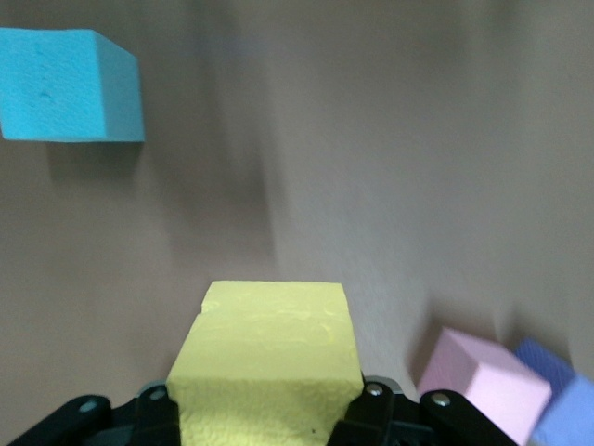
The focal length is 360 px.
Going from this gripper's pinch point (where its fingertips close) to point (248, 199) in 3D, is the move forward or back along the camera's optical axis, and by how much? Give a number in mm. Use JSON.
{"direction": "forward", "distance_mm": 115}

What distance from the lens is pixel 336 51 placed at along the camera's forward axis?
264 millimetres

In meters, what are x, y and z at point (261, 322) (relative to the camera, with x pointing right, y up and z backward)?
(-0.014, -0.036, -0.133)

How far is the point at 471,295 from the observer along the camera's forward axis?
305mm

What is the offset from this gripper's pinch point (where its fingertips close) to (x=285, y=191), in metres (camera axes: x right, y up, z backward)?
(0.000, 0.085, -0.116)

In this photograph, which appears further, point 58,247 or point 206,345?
point 58,247

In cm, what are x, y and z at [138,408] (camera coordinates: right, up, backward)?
(-4.8, -5.5, -10.6)

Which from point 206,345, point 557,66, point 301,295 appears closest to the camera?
point 206,345

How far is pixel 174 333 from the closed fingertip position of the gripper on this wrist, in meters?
0.163

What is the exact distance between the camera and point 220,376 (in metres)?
0.104

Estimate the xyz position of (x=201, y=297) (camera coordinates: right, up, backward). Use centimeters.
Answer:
(-7.9, -5.9, -29.1)

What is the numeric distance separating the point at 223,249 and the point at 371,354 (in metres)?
0.155

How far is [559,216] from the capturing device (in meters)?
0.297

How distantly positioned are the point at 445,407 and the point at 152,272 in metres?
0.242

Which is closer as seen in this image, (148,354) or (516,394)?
(516,394)

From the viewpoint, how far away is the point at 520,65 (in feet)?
0.897

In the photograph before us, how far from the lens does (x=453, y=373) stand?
0.915ft

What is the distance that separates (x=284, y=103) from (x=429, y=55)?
0.376 ft

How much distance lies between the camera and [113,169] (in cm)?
26.9

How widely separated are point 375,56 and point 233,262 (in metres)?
0.191

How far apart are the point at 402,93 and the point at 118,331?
29.4 centimetres

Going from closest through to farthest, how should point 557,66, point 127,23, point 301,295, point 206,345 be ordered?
point 206,345
point 301,295
point 127,23
point 557,66

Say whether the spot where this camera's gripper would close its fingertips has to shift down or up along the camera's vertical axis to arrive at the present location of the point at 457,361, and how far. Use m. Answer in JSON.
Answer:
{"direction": "down", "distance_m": 0.048}

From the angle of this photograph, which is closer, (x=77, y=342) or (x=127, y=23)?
(x=127, y=23)

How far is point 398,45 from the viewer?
265mm

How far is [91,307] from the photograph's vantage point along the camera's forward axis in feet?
0.941

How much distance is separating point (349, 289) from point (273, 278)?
6.4 centimetres
